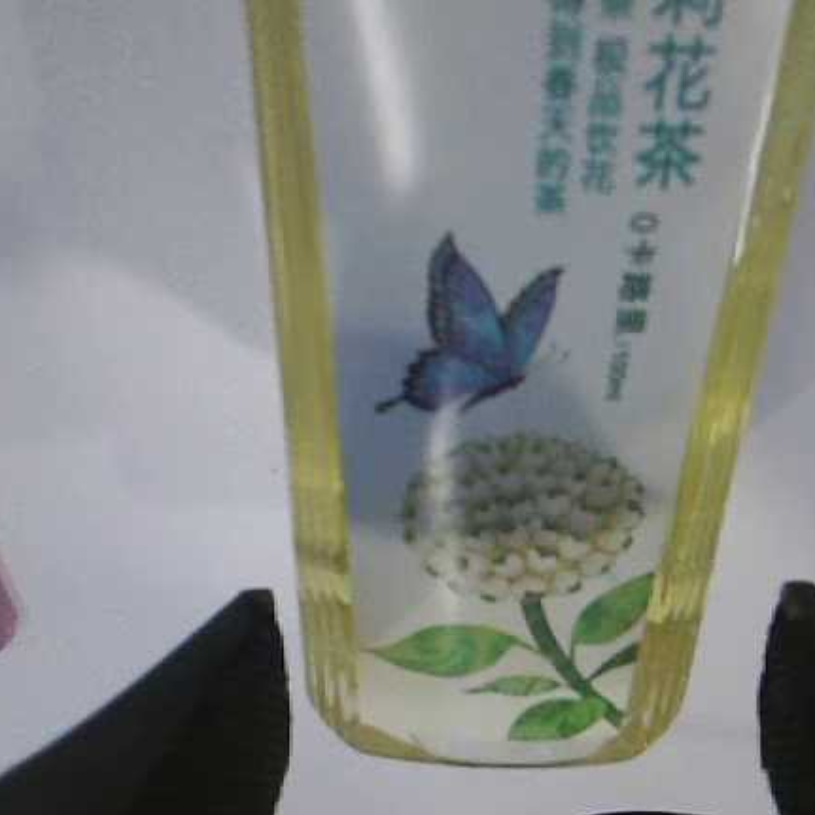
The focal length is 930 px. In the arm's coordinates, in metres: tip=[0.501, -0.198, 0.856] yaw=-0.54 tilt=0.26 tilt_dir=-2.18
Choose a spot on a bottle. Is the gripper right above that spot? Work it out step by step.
Bottle: at (536, 379)
Spot straight below the gripper: (520, 613)
Gap right in the picture: about 0.002 m
Gap up in the picture: about 0.038 m
Picture right, in the arm's axes = (cos(yaw), sin(yaw)) = (cos(-0.54), sin(-0.54)) = (0.858, -0.514)
Picture up, in the arm's axes = (-sin(yaw), cos(yaw)) = (0.514, 0.858)
Move = gap right * picture right + gap up * picture up = 0.002 * (0.858, -0.514) + 0.038 * (0.514, 0.858) = (0.021, 0.032) m
Goal = tip + move = (0.501, -0.198) + (0.021, 0.032) = (0.522, -0.166) m
Length of the move = sqrt(0.021^2 + 0.032^2) = 0.038 m
Lined up (within 0.02 m)? 0.038 >= 0.02, so no
